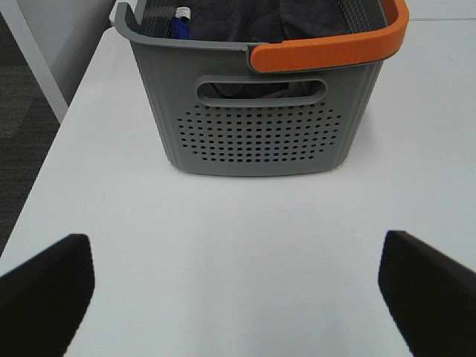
gripper pushed 60 centimeters where it points... still short of the basket seen at <260, 134>? (yes/no) Answer: no
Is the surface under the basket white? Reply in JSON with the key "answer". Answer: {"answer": "yes"}
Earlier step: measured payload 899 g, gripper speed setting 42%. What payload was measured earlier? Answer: The payload measured earlier was 899 g.
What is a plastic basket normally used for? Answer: It is normally used for holding and carrying items.
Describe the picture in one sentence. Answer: A gray plastic basket with an orange handle, holding dark material and a small blue item, sits on a white surface, with two dark gripper fingers at the lower edges.
What's the horizontal offset of the basket seen at <260, 134> from the tool tip in this view (cm)? Reply in plain English. Answer: Taken left-right from the claw, the basket seen at <260, 134> is located 2.9 centimeters right.
